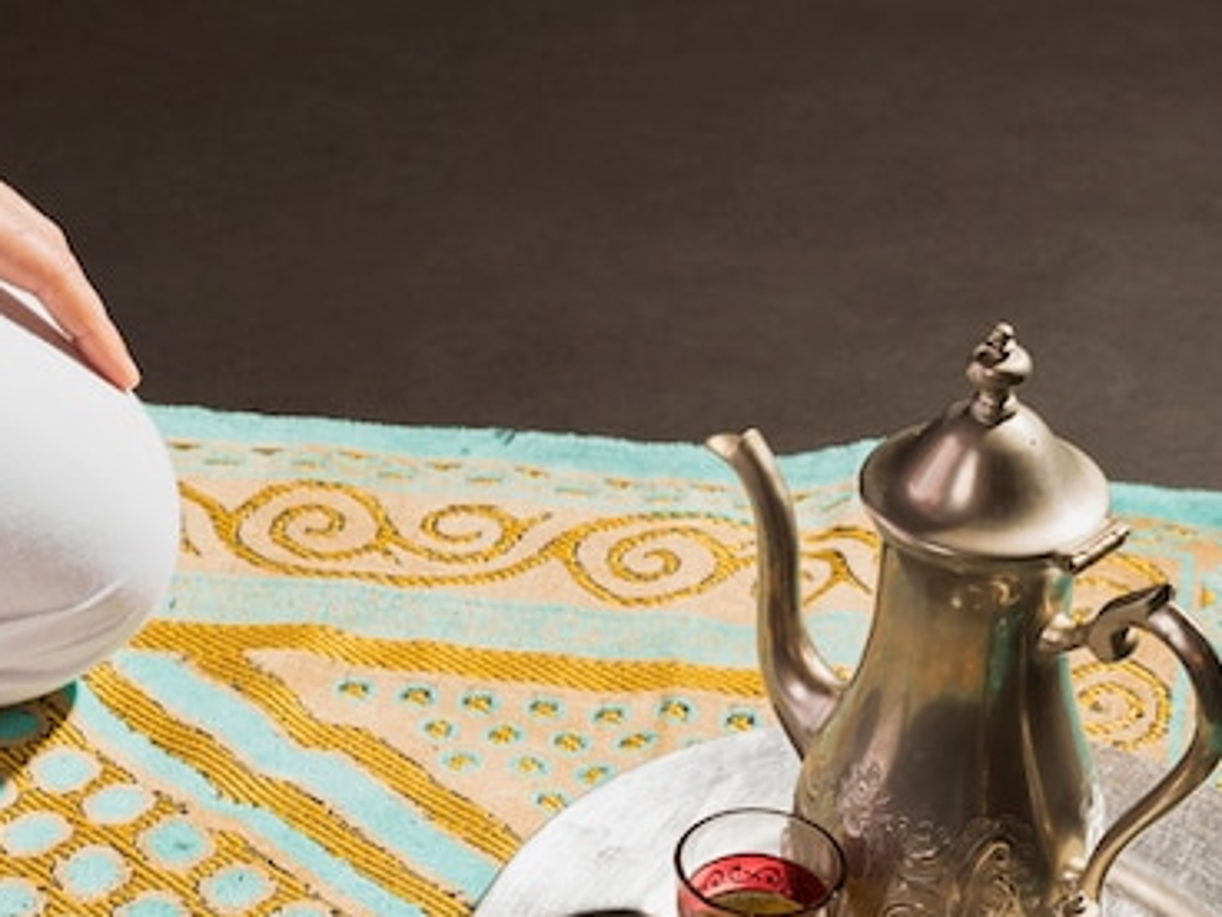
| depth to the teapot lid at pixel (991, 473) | 1.2 meters. |
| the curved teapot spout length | 0.1 meters. |
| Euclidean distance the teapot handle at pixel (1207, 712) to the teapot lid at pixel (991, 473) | 0.1 meters. |
